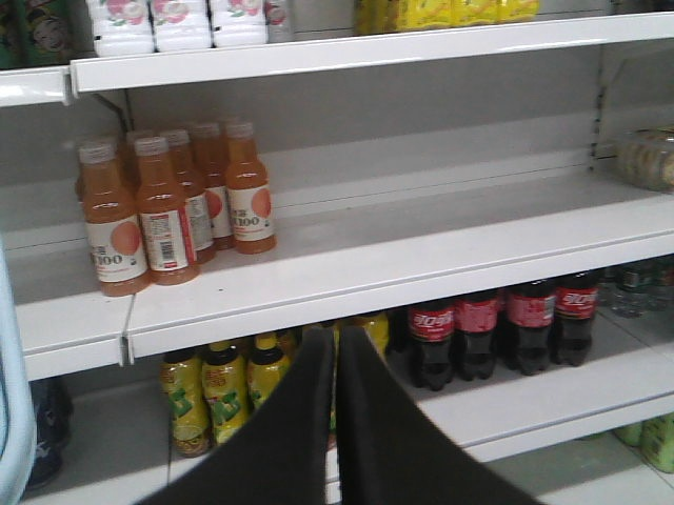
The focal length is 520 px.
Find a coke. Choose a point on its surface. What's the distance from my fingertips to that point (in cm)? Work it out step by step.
Where the fingertips would meet: at (335, 364), depth ~ 12.0 cm
Coke: at (576, 288), depth ~ 89.7 cm
Forward = object depth - fingertip depth = 89.7 - 12.0 = 77.7 cm
Right of the fingertips ~ 41.2 cm
Down from the fingertips ~ 6.3 cm
Straight-line distance = sqrt(forward**2 + right**2 + down**2) = sqrt(77.7**2 + 41.2**2 + 6.3**2) = 88.2 cm
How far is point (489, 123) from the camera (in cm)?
100.8
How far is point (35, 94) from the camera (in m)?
0.495
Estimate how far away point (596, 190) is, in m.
0.964
